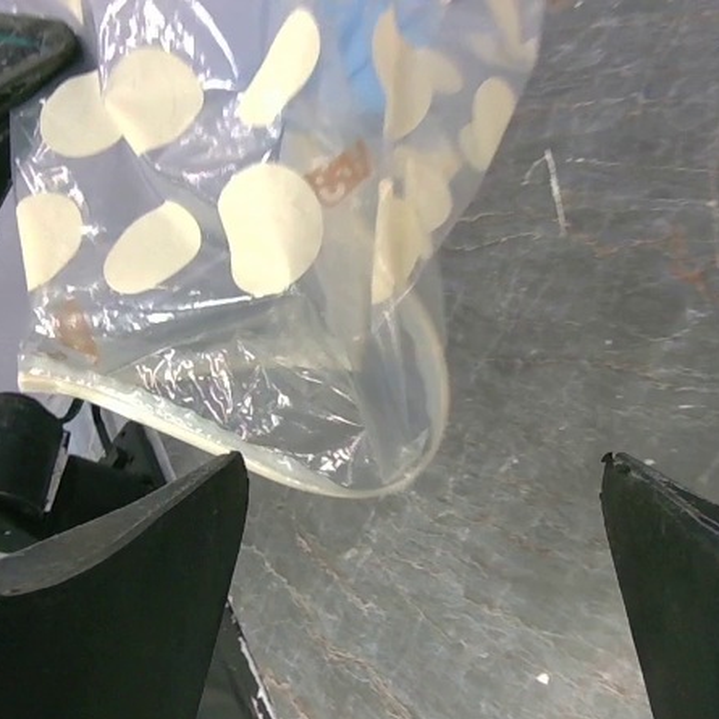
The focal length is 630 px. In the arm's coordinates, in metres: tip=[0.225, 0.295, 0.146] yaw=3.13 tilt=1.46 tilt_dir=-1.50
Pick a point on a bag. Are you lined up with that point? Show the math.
Bag: at (220, 243)
Going straight down, the gripper lands at: (631, 579)
Error right in the image ≈ -0.024 m
Error up in the image ≈ 0.045 m
Image right, in the arm's axes = (cos(yaw), sin(yaw)) = (cos(3.13), sin(3.13)) = (-1.000, 0.012)
Image up, in the arm's axes = (-sin(yaw), cos(yaw)) = (-0.012, -1.000)
Move = error right × image right + error up × image up = -0.024 × (-1.000, 0.012) + 0.045 × (-0.012, -1.000) = (0.023, -0.045) m
Target = tip + move = (0.225, 0.295) + (0.023, -0.045) = (0.248, 0.250) m
Length of the move = √(0.023² + (-0.045)²) = 0.051 m
Lined up (within 0.02 m)? 0.051 ≥ 0.02, so no
